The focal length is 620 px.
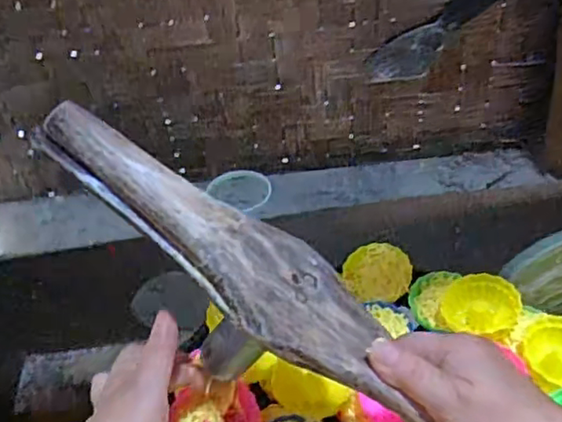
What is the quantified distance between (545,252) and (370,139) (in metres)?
0.29

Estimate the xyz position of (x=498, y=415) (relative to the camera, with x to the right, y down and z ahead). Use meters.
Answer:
(0.114, 0.107, 0.314)

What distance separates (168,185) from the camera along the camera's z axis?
33.8 centimetres

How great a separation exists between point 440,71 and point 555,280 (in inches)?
11.31

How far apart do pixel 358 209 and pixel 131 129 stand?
30.2 centimetres

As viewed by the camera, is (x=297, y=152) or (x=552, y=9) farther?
(x=297, y=152)

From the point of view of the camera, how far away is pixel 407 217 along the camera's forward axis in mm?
790

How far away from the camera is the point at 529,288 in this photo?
0.65 metres

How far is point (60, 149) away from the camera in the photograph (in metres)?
0.34

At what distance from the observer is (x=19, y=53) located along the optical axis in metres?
0.74

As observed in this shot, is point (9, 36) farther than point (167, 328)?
Yes

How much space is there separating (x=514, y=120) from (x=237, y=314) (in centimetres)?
61.2

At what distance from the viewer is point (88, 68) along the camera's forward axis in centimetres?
74.6

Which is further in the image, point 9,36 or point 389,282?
point 9,36

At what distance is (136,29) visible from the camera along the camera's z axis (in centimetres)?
70.8

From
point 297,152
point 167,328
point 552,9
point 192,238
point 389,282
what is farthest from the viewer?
point 297,152

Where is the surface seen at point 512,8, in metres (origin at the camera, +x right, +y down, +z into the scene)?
(0.262, -0.228, 0.697)

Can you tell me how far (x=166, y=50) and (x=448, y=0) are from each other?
32.2cm

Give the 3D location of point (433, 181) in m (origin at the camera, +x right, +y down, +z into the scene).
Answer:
(0.205, -0.040, 0.823)

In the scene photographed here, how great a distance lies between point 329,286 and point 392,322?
180 mm

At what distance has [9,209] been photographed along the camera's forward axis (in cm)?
89.5

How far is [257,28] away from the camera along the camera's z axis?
715 millimetres

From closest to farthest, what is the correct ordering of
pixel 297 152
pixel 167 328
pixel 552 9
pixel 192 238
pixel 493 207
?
pixel 192 238 → pixel 167 328 → pixel 552 9 → pixel 493 207 → pixel 297 152
